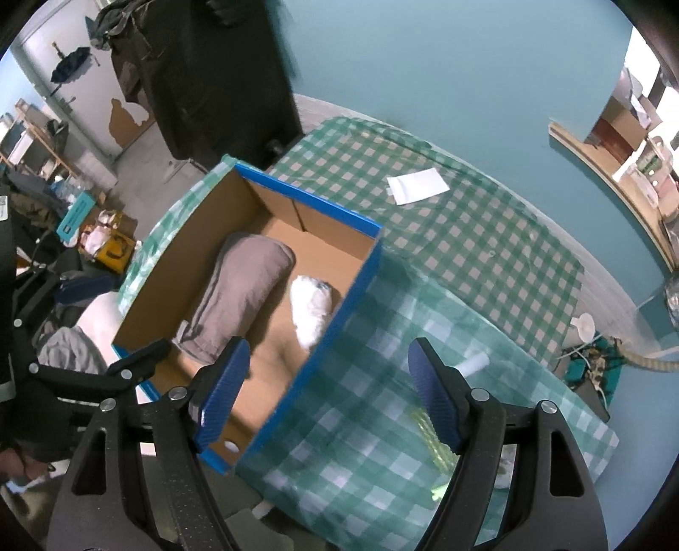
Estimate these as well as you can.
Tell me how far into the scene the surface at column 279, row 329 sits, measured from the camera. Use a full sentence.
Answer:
From the viewpoint of this photo, the surface at column 279, row 329 is 34.6 cm away.
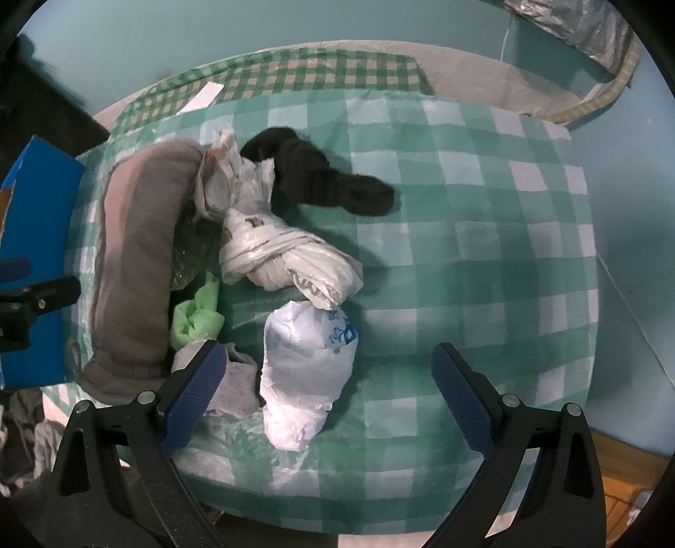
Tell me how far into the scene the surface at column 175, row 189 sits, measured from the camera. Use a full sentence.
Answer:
From the viewpoint of this photo, the surface at column 175, row 189 is 15.0 cm away.
